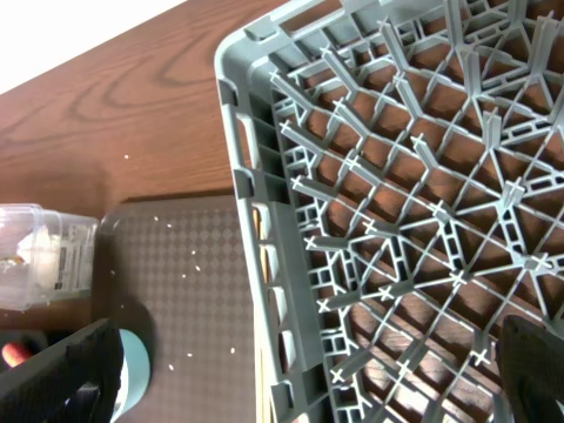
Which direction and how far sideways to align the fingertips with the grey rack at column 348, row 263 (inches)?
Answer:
Approximately 1.3 in right.
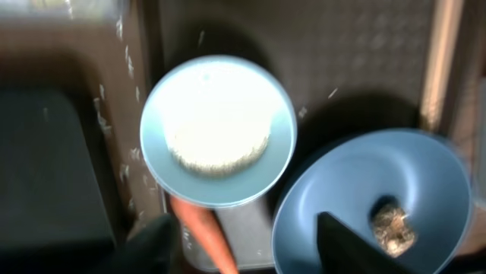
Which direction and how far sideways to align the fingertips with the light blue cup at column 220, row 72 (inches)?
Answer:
Approximately 0.8 in left.
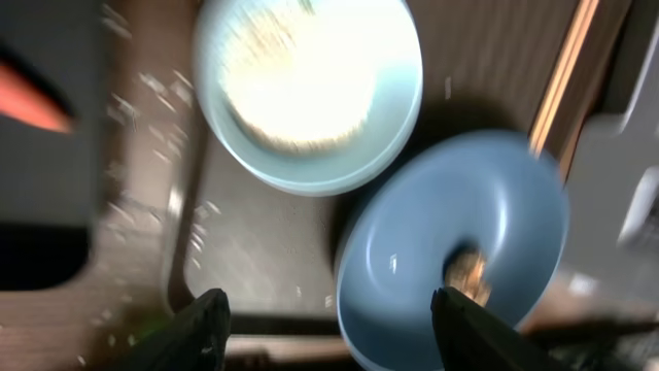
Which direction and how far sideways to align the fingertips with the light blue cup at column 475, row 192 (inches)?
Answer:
Approximately 4.8 in right.
